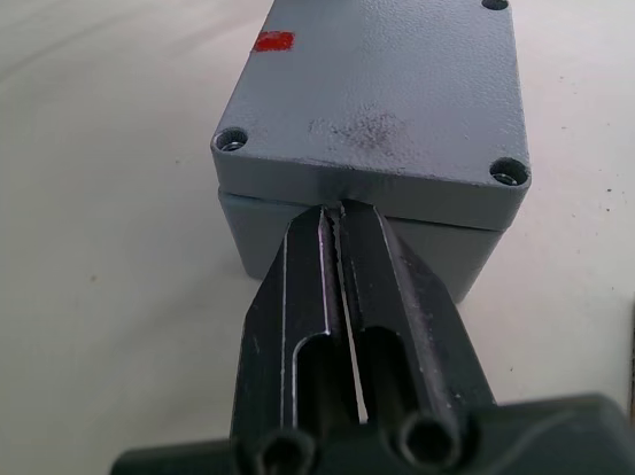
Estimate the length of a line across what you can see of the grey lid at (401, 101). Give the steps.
Real span ≈ 6.7 cm
Opposite edges: (239, 79), (523, 118)
Span in the image = sqrt((523 - 239)^2 + (118 - 79)^2) = 287 px
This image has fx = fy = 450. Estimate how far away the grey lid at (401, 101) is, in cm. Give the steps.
Distance = focal length * real span / span in the image = 450 * 6.7 / 287 = 10.5 cm
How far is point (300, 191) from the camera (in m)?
0.10
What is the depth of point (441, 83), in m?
0.11
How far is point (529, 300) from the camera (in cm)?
13.9
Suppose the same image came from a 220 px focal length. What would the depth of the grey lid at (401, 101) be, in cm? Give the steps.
Distance = focal length * real span / span in the image = 220 * 6.7 / 287 = 5.1 cm
